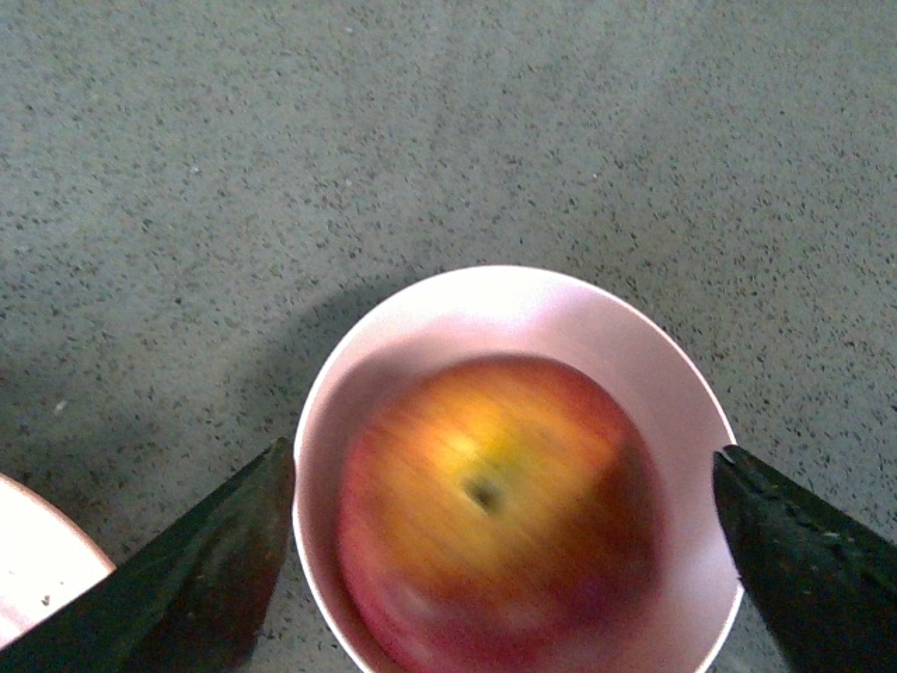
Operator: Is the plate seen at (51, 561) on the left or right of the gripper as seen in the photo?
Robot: left
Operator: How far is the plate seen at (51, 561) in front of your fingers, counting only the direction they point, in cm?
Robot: 1.2 cm
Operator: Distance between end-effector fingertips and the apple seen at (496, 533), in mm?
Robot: 16 mm
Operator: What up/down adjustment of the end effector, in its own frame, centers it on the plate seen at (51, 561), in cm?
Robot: down: 4.3 cm
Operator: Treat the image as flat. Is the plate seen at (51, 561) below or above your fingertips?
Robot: below
